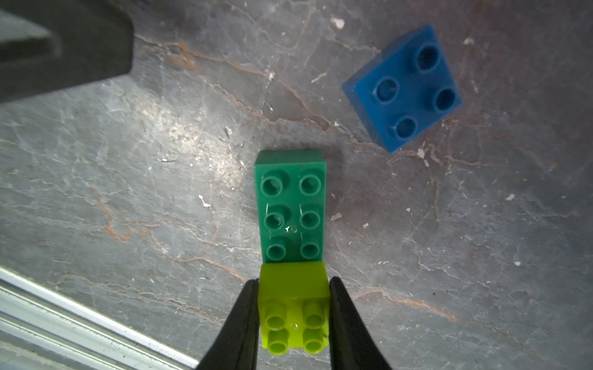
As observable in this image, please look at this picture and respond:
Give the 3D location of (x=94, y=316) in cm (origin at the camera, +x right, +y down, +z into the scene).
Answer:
(-13.8, 9.0, 14.5)

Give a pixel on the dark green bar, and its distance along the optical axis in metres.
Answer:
(290, 208), 0.096 metres

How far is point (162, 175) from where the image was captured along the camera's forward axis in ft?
0.356

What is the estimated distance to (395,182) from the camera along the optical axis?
0.114 m

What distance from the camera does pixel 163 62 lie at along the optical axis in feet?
0.296

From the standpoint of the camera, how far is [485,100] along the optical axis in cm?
10.1

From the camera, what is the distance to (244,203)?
0.116m

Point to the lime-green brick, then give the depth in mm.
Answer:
[294,317], 89 mm

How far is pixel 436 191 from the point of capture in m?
0.117

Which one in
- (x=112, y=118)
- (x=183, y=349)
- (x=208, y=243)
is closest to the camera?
(x=112, y=118)

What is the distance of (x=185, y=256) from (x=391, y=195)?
0.128m

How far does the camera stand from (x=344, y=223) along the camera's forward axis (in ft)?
0.402

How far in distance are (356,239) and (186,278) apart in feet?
0.365

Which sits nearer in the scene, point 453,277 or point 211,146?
point 211,146

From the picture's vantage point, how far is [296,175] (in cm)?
9.2

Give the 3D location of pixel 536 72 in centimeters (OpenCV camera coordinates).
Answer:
(11.4, -4.7, 9.7)

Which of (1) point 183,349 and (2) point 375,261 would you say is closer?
(2) point 375,261

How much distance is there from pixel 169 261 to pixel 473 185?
0.604 ft
